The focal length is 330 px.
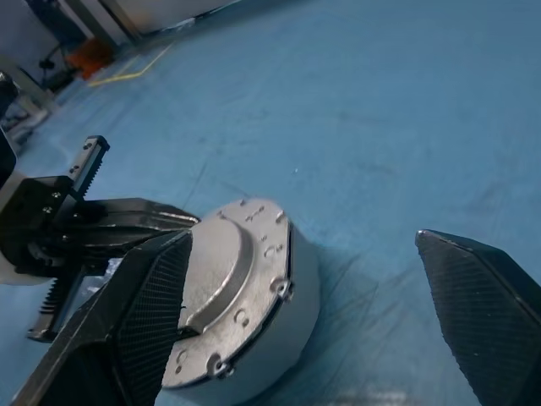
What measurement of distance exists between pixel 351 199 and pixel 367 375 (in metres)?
0.103

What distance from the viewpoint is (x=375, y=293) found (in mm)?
166

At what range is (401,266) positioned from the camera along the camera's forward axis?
6.62 inches

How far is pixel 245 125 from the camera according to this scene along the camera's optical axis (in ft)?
1.112

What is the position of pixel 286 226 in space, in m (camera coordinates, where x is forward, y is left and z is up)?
(0.155, -0.009, -0.011)

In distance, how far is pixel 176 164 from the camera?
361 millimetres

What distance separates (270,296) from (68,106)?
0.918 meters

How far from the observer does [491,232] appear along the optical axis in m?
0.157

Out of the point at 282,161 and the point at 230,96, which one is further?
the point at 230,96

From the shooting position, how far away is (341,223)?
0.664ft

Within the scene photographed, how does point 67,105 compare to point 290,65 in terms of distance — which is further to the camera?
point 67,105

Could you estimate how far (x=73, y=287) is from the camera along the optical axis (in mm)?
170

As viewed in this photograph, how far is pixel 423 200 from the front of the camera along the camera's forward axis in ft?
0.608

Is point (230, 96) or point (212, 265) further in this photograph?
point (230, 96)

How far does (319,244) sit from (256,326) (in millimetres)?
86

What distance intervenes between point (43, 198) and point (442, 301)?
0.600 feet

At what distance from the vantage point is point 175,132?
1.362ft

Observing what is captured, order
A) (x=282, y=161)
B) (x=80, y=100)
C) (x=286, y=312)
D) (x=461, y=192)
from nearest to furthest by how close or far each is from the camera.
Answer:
(x=286, y=312) < (x=461, y=192) < (x=282, y=161) < (x=80, y=100)

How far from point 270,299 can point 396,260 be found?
0.077 meters

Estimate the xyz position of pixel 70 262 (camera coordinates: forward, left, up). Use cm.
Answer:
(17.5, 10.3, -3.2)

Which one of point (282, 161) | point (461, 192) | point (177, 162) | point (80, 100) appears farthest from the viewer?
point (80, 100)

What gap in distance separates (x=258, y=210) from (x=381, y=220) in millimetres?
73

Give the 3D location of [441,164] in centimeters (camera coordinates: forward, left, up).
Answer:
(19.5, -10.3, 2.2)
